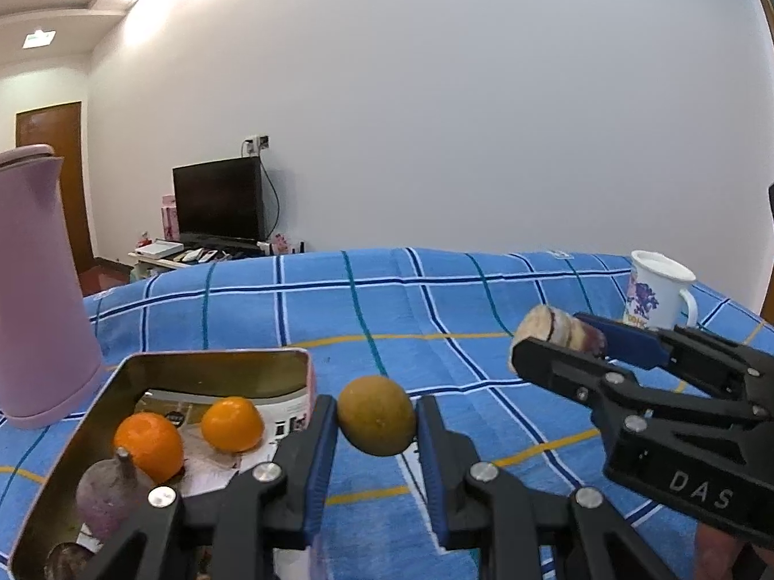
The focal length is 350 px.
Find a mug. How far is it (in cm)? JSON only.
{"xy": [658, 289], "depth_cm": 31.6}
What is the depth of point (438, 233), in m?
1.391
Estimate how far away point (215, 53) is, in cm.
148.9
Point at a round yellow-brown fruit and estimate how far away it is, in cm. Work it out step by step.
Position in the image: (374, 407)
Edge pixels: (372, 376), (380, 456)
Apparent size = √((380 − 372)² + (456 − 376)²) = 80 px
Physical size ≈ 2.7 cm
Distance = focal length × physical size / apparent size = 350 × 2.7 / 80 = 11.8 cm
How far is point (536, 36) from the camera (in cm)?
88.9
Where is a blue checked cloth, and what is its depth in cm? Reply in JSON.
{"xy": [422, 317], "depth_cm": 35.8}
